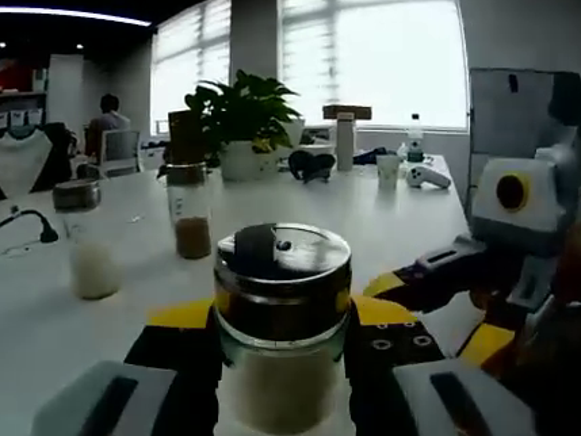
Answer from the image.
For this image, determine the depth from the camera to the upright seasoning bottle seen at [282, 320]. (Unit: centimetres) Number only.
8
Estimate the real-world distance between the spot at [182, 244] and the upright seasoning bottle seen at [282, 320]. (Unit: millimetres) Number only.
307
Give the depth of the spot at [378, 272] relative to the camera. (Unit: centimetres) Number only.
32
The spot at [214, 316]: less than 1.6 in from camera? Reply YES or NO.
NO
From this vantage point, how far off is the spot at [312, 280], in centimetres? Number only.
8
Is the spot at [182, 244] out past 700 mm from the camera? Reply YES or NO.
NO
